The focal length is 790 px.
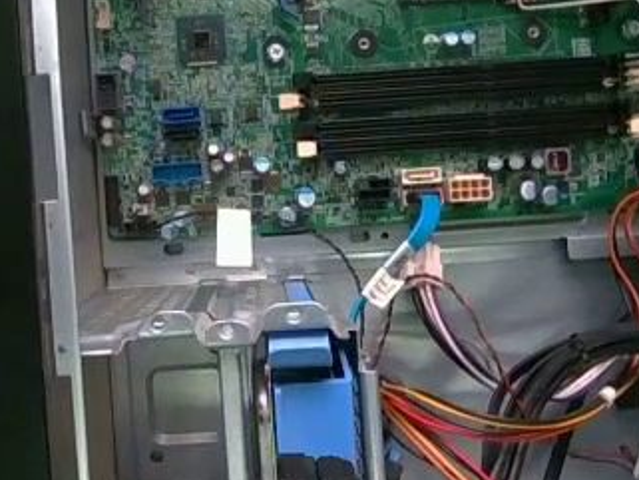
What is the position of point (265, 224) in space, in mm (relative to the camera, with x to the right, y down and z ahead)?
(-24, -7, 351)

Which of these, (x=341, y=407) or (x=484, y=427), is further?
(x=484, y=427)

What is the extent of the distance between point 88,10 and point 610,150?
9.48 inches

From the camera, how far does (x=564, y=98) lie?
1.165 feet

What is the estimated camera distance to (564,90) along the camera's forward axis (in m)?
0.350

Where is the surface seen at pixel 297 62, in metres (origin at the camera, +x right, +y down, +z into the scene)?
(-0.010, -0.079, 0.347)

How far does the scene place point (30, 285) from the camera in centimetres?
19.1

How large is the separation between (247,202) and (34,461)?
17.5 cm

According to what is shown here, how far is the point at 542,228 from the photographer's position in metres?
0.370

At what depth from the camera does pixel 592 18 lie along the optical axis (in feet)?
1.157

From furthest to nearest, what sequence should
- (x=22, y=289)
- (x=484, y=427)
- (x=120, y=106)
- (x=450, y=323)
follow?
(x=450, y=323) > (x=120, y=106) > (x=484, y=427) > (x=22, y=289)

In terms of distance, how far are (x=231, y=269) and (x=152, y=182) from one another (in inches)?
2.06

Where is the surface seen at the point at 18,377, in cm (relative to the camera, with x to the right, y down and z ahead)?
(-7.4, 3.4, 19.2)

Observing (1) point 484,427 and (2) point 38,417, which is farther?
(1) point 484,427

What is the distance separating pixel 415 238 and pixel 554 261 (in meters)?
0.097

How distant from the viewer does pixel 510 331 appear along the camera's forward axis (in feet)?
1.223

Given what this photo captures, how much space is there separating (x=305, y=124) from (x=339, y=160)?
0.021 meters

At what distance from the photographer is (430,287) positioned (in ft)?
1.152

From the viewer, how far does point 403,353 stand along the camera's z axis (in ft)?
1.216

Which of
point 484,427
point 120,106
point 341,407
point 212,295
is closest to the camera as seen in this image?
point 341,407

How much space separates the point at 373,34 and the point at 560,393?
0.170m

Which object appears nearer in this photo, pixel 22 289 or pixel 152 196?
pixel 22 289

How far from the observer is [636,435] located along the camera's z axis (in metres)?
0.385
